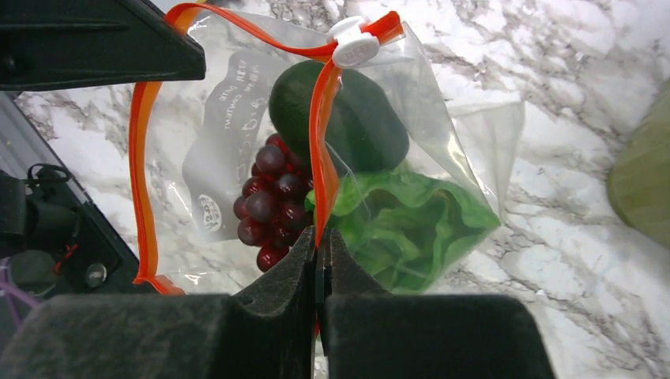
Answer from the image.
closer to camera: pixel (48, 61) or pixel (235, 272)?
pixel (48, 61)

Tell me the distance from the viewpoint to pixel (111, 134).
roughly 19.4 inches

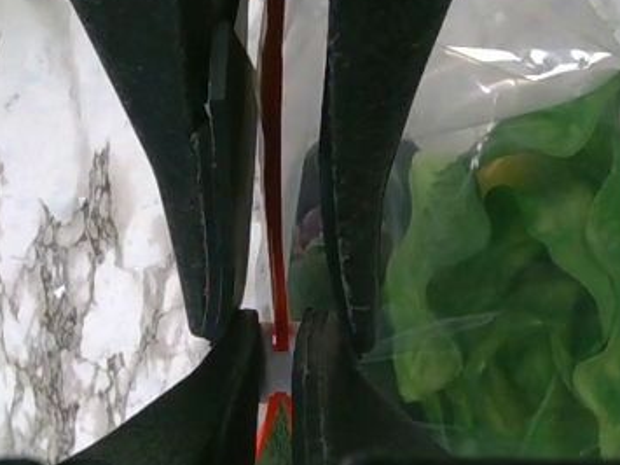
closer to camera: pixel (493, 340) or pixel (154, 88)?
pixel (154, 88)

Tell me the distance from the viewpoint to pixel (509, 437).
roughly 7.9 inches

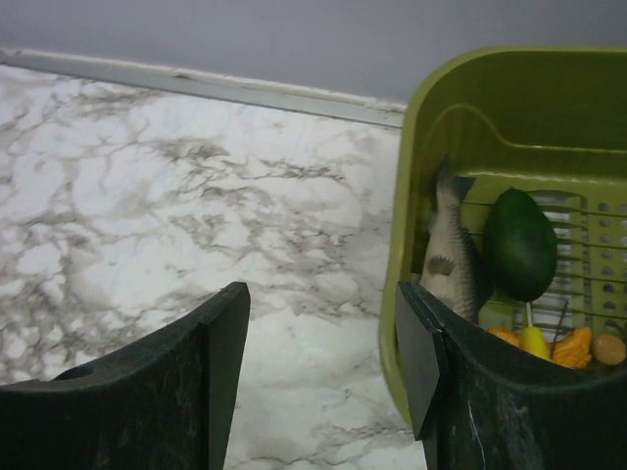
closer to camera: pixel (153, 394) or pixel (46, 74)?
pixel (153, 394)

Tell me the distance from the viewpoint to pixel (331, 368).
roughly 15.6 inches

